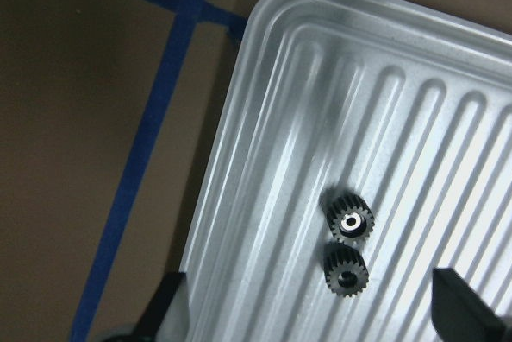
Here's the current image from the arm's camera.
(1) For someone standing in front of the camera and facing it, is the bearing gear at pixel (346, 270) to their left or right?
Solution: Left
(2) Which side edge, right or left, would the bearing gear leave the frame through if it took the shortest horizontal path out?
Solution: Right
